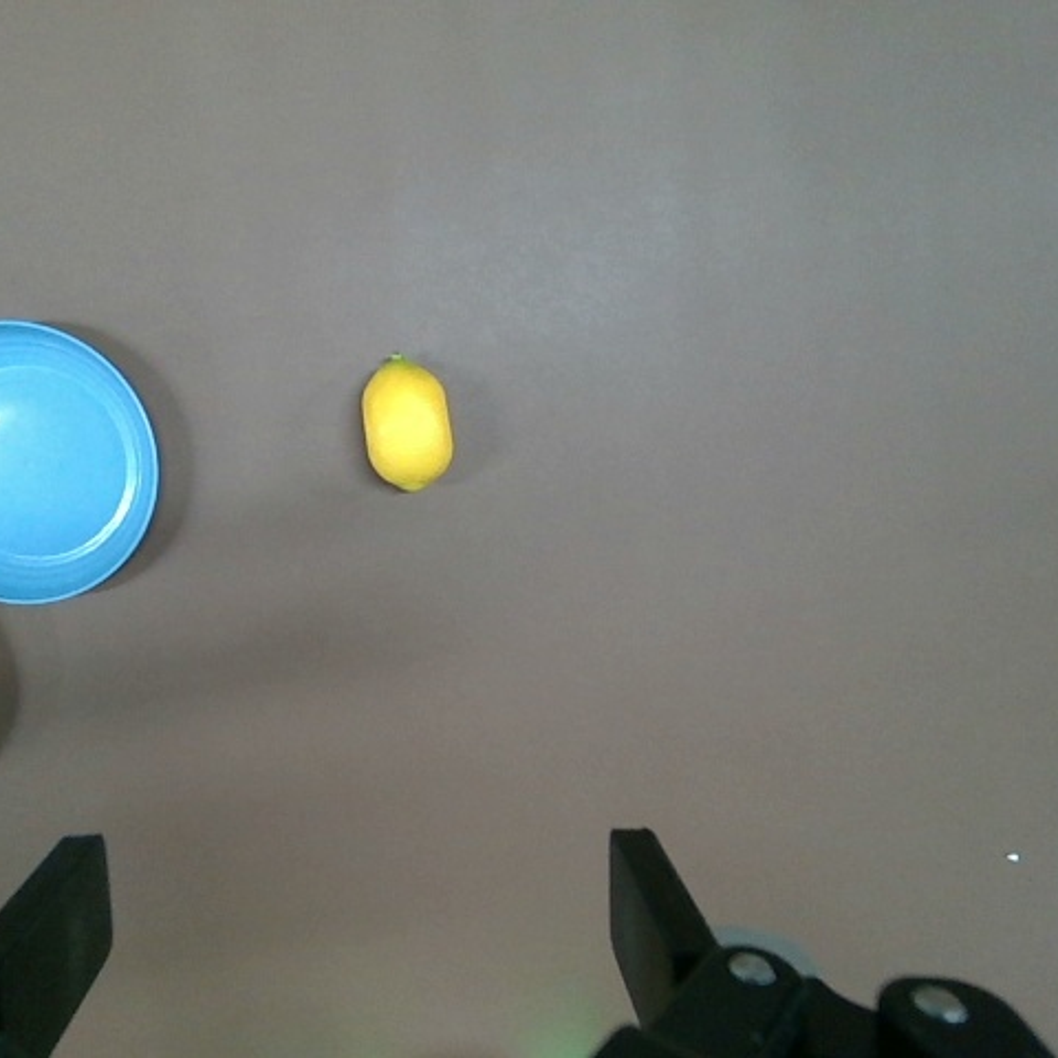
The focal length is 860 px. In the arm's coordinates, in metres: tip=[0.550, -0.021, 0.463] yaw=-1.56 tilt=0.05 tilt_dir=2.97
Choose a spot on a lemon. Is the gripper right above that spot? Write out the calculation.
Lemon: at (404, 397)
Spot straight below the gripper: (401, 507)
Gap right in the image ≈ 0.004 m
Gap up in the image ≈ 0.080 m
Image right, in the arm's axes = (cos(yaw), sin(yaw)) = (cos(-1.56), sin(-1.56)) = (0.011, -1.000)
Image up, in the arm's axes = (-sin(yaw), cos(yaw)) = (1.000, 0.011)
Move = gap right × image right + gap up × image up = 0.004 × (0.011, -1.000) + 0.080 × (1.000, 0.011) = (0.080, -0.003) m
Goal = tip + move = (0.550, -0.021) + (0.080, -0.003) = (0.630, -0.024) m
Length of the move = √(0.080² + (-0.003)²) = 0.080 m
Lined up (within 0.02 m)? 0.080 ≥ 0.02, so no
